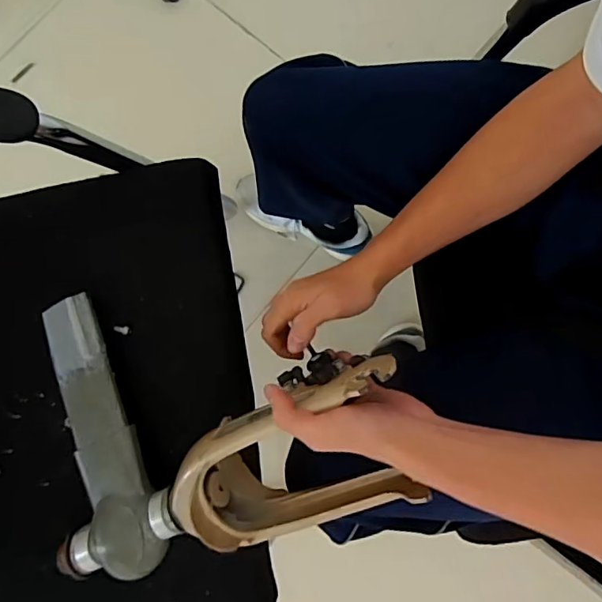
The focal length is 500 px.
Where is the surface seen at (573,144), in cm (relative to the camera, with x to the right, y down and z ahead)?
(21.3, -12.3, 37.1)

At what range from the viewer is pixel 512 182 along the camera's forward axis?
399mm

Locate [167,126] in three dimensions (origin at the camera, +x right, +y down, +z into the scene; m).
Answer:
(-0.324, -0.427, 1.182)

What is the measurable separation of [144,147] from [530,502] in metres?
1.12

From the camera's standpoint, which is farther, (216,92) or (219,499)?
(216,92)

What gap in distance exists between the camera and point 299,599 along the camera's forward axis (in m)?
1.02

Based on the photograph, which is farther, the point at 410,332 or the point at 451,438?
the point at 410,332

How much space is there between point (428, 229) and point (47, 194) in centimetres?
41.7

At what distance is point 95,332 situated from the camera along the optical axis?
522mm

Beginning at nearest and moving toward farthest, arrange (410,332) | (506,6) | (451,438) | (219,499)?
(451,438) → (219,499) → (410,332) → (506,6)

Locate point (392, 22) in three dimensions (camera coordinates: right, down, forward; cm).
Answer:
(21.1, -64.3, 106.6)

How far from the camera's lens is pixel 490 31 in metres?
1.04

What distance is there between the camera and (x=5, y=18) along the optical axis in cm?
102.9

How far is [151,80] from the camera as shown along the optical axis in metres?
1.10

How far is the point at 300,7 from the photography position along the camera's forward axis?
3.393 ft

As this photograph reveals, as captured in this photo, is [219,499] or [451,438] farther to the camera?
[219,499]

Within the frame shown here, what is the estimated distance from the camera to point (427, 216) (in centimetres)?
43.2

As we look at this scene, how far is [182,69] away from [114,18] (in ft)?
0.57

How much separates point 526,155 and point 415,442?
236mm

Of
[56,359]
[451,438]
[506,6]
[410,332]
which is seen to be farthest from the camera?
[506,6]

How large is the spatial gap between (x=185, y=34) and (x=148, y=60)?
10.3 centimetres

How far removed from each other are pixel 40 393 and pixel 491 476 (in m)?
0.44

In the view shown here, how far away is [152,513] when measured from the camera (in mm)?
488
